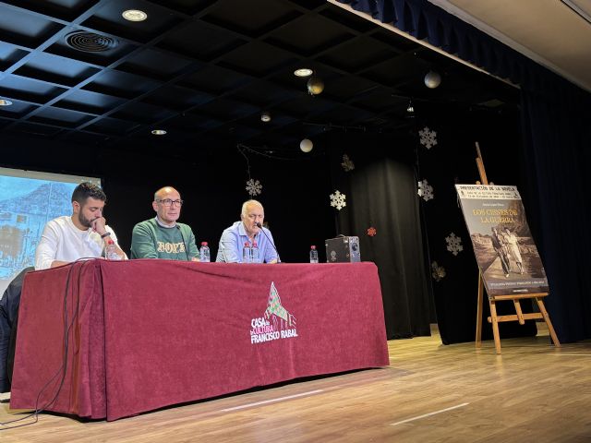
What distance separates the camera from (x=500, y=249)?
15.5 feet

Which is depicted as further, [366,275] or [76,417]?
[366,275]

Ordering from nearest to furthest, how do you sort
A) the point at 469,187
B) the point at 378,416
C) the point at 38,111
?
the point at 378,416, the point at 469,187, the point at 38,111

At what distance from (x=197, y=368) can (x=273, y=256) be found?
1509mm

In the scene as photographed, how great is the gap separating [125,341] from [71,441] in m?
0.50

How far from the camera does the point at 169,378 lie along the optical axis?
8.47 ft

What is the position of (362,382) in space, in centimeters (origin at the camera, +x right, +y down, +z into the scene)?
(38, 90, 314)

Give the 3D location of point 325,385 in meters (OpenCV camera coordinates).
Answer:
(0.17, 0.91, 3.12)

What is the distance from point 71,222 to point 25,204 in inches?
144

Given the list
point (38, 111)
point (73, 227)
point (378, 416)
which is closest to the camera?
point (378, 416)

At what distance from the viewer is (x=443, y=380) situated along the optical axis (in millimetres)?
3023

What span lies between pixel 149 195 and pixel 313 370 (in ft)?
15.3

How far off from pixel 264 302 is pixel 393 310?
3.76 metres

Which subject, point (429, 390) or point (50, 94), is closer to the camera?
point (429, 390)

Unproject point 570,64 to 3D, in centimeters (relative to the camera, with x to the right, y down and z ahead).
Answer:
(256, -147, 521)

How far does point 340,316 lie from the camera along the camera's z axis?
3.53 meters

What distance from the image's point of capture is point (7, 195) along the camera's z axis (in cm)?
627

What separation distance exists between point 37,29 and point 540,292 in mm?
4545

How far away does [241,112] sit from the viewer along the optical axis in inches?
248

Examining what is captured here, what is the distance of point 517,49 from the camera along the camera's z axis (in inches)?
191

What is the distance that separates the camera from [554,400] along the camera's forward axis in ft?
7.63

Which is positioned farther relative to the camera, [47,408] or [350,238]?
[350,238]

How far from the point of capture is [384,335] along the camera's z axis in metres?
3.80
